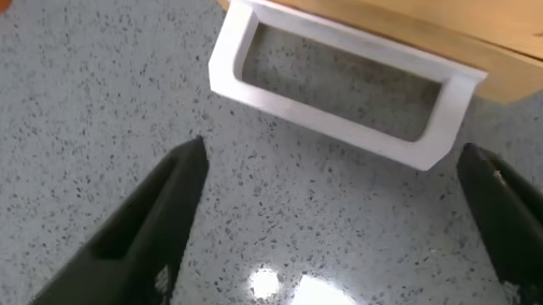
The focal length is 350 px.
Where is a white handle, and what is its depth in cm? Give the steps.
Pixel: (252, 10)
Edge pixels: (217, 40), (461, 123)
Size in the image = √((461 − 217)² + (123 − 40)²) = 258 px
Real size ≈ 14.5 cm
Depth = focal length × real size / size in the image = 350 × 14.5 / 258 = 19.7 cm
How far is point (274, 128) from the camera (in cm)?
24.3
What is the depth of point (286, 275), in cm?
23.9
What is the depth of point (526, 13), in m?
0.15
